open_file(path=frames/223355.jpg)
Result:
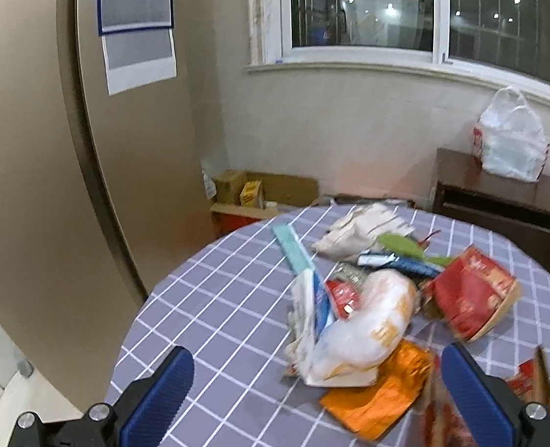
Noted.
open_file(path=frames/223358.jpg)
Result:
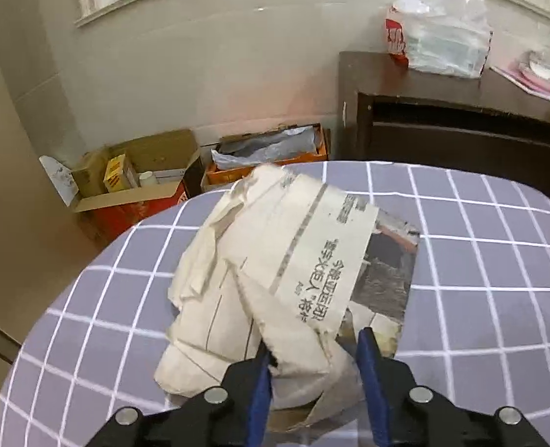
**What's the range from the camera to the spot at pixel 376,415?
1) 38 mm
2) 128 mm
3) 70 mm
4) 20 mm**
3

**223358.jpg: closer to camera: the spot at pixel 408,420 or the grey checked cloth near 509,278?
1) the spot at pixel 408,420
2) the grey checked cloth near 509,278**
1

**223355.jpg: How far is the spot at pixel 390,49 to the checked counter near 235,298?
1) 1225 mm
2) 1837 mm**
1

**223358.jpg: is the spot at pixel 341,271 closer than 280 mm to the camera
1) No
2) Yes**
2

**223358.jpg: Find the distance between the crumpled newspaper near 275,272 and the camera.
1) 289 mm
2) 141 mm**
2

